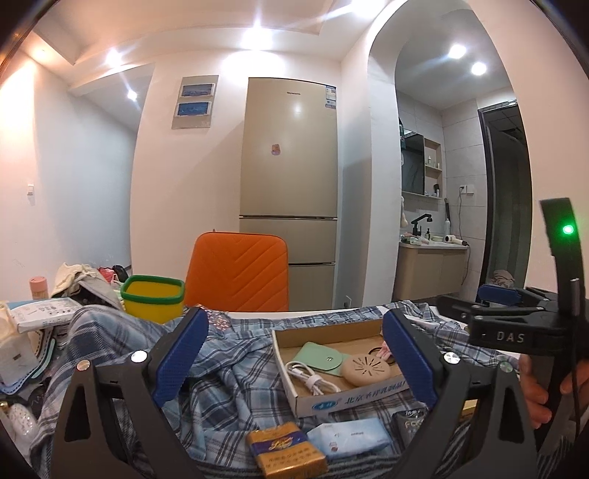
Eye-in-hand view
Say the depth of the shirt near <228, 386>. Use centimetres. Just the number. Answer: 25.1
Measure the straight-line distance from the shirt near <228, 386> to the box near <350, 401>. Use centimetres. Just the number. Answer: 15.9
Out of point <221, 60> and the box near <350, 401>, which one is the farther away? Answer: point <221, 60>
Report the depth value at point <113, 144>. Use centimetres. Just the number. Answer: 220.2
Is point <285, 395> located more distant from the camera compared to point <403, 334>? Answer yes or no. Answer: yes
How far is point <403, 334> from point <172, 220>? Use centimetres. Just the number. Answer: 173.9
distance from camera to point <326, 376>? Use centimetres. Just the number. Answer: 30.8
How far into the scene is point <172, 220>, counting from the camera? Use centimetres. Just the number. Answer: 151.9
